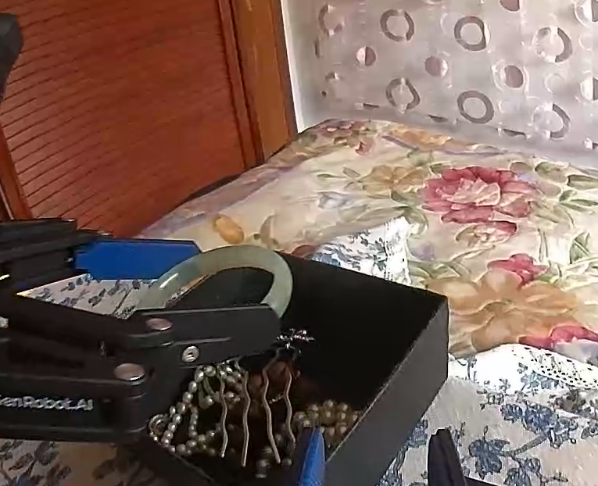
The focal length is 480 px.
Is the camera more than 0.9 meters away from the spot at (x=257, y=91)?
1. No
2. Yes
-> 2
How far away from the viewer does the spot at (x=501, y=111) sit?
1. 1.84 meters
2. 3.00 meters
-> 1
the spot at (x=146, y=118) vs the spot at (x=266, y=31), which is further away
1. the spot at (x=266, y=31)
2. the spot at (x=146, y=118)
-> 1
